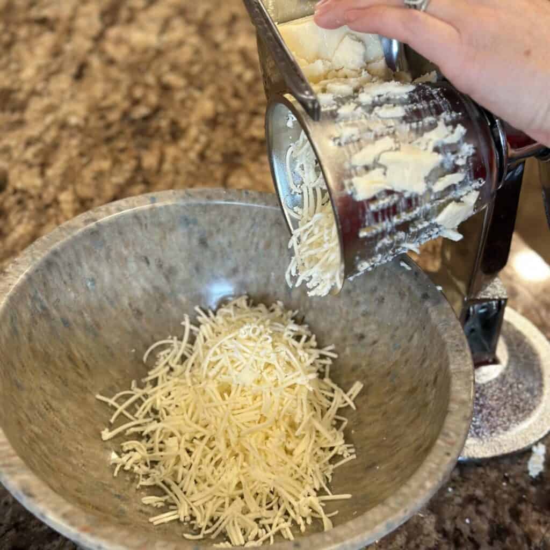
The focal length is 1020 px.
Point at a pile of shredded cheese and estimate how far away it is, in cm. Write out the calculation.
Pixel: (235, 426)
Edge pixels: (198, 538), (277, 303)
Size in pixels = √((277 - 198)² + (538 - 303)²) = 248 px
True size ≈ 12.0 cm
Depth = focal length × true size / size in pixels = 1020 × 12.0 / 248 = 49.4 cm
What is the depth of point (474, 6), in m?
0.41
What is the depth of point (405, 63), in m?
0.47
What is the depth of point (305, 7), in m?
0.47
